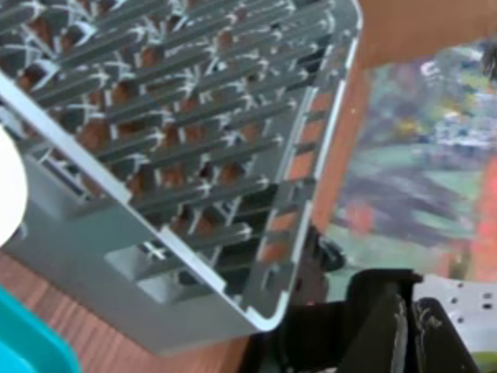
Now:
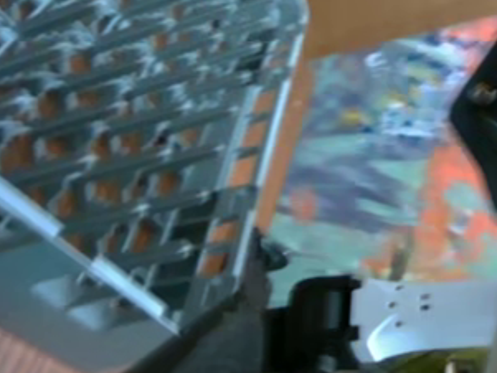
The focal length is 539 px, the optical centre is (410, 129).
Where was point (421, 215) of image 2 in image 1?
[478, 227]
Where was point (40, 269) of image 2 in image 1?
[113, 237]
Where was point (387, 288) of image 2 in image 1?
[448, 284]
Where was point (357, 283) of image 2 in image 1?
[418, 276]
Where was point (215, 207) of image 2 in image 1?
[274, 198]
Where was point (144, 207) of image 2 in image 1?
[208, 186]
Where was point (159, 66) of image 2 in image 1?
[222, 65]
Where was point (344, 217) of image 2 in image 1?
[400, 229]
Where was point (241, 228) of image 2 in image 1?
[300, 218]
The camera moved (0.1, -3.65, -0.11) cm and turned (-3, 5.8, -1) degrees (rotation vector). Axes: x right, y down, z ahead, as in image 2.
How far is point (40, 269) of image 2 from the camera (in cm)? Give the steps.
Match in image 1: (113, 237)
Lens distortion: too large to triangulate
Estimated depth ≈ 31.3 cm
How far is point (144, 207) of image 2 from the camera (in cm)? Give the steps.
Match in image 1: (208, 186)
Lens distortion: small
With the camera's turn undone = (208, 186) rotated by (3, -5.8, 1) degrees = (143, 155)
Disparity in y = 155 - 207 = -52 px
Pixels from centre = 155 - 129 = 26 px
Depth = (focal length * move down - pixels from centre * move ahead) / disparity = (539 * (-3.65) - 26 * (-0.11)) / (-52) = (-1967.35 - (-2.86)) / (-52) = -1964.49 / (-52) = 37.8 cm
